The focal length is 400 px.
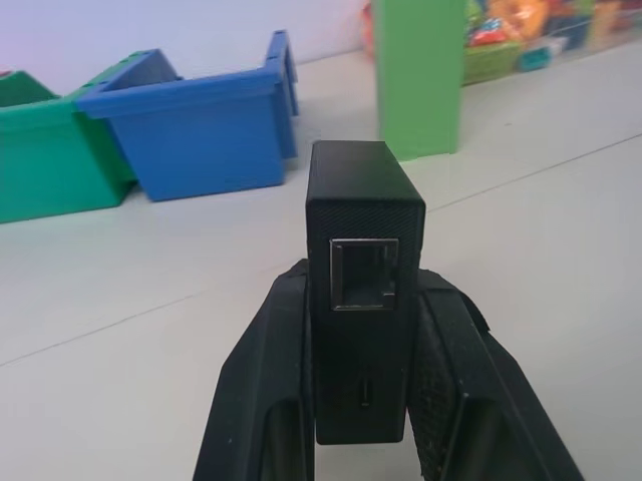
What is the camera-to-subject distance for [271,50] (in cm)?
30.8

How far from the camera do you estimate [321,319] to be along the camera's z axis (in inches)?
2.84

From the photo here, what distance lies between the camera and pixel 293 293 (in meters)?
0.074

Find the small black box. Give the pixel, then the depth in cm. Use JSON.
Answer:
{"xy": [363, 261], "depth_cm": 6.9}

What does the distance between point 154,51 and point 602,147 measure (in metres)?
0.397

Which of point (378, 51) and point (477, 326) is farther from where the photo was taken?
point (378, 51)

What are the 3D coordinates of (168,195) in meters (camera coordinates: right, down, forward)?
(-0.117, -0.035, 0.302)

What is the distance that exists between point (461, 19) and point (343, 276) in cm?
23.5

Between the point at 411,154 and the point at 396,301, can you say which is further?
the point at 411,154

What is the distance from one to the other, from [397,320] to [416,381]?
0.013 meters

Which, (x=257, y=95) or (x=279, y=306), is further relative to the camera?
(x=257, y=95)

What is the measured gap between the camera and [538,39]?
0.402m

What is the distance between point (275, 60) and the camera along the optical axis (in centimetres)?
27.0

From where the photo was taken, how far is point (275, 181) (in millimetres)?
294

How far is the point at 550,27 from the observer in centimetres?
40.2

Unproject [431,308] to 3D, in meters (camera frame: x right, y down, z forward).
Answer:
(0.020, 0.012, 0.071)

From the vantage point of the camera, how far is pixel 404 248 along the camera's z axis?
6.8cm

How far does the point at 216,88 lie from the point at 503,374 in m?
0.238
